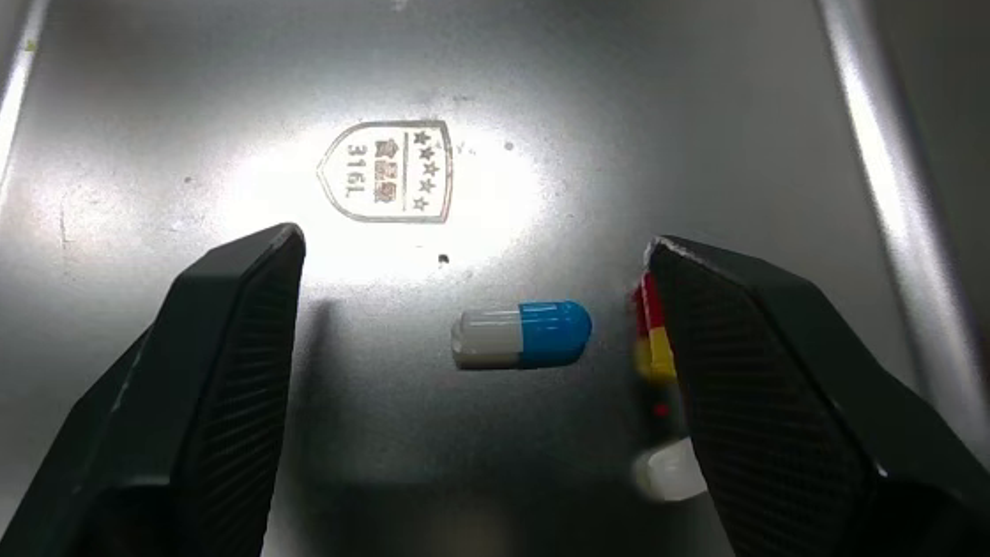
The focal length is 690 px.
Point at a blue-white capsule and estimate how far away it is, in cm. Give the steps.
Location: (527, 333)
Edge pixels: (453, 339), (591, 331)
Size in the image = √((591 - 453)² + (339 - 331)²) = 138 px
True size ≈ 2.2 cm
Depth = focal length × true size / size in the image = 690 × 2.2 / 138 = 11.0 cm
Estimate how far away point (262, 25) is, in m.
0.138
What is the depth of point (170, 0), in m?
0.141
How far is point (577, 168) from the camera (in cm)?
12.5
